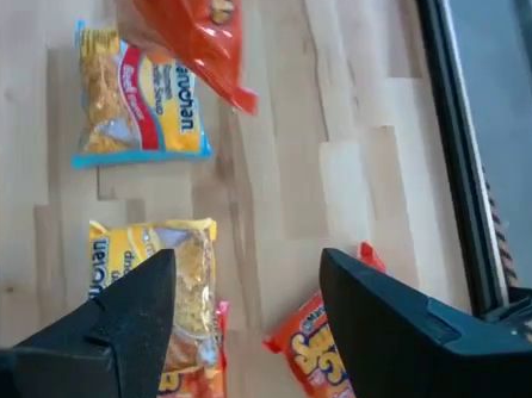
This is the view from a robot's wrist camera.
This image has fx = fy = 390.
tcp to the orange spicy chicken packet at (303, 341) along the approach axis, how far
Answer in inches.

approximately 6.8 in

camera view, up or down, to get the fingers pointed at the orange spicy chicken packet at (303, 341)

down

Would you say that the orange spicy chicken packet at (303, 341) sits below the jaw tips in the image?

yes

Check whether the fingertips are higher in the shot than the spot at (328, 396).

yes

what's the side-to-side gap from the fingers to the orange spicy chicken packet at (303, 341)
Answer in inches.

right 2.4 in

